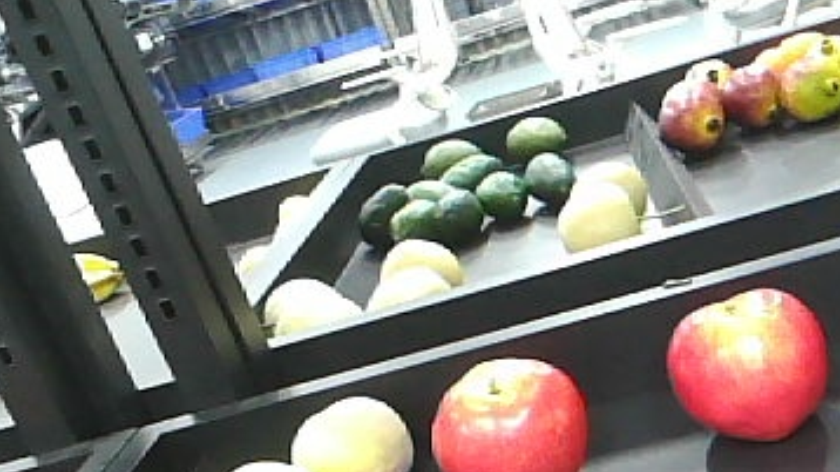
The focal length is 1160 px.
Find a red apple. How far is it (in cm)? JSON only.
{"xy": [510, 430], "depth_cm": 69.5}
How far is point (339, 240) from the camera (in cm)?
137.0
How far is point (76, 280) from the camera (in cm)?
91.4
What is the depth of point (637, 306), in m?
0.806
